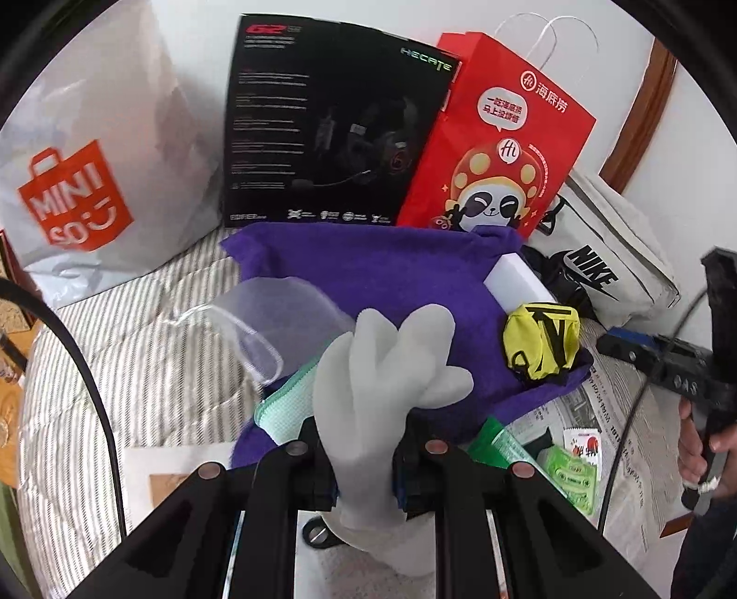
The scene depth at point x=142, y=171 is six inches.
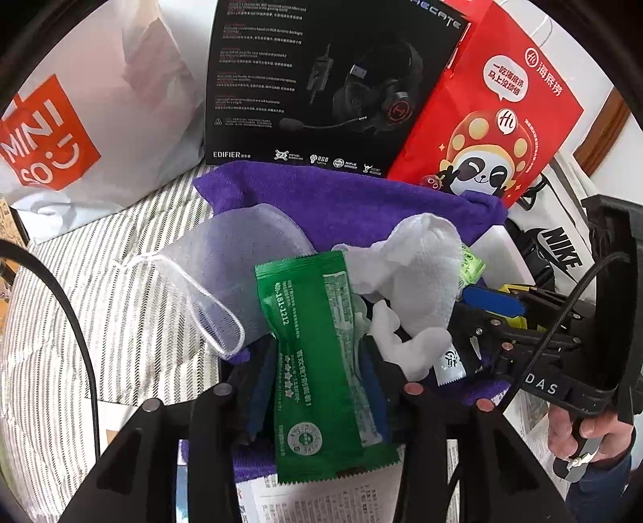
The scene depth at point x=465, y=261 is eight inches.
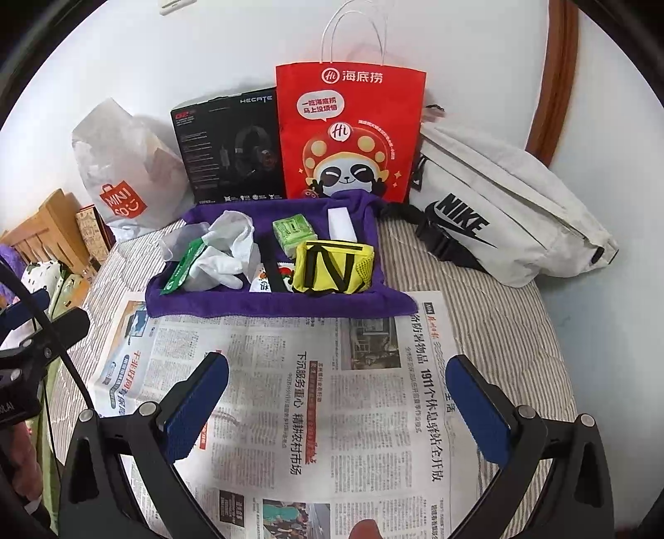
The scene depth at point x=349, y=113 is thirteen inches.
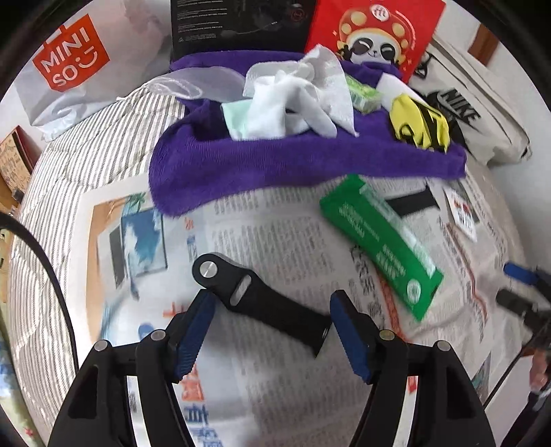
The scene depth at point x=381, y=83 is nine inches.
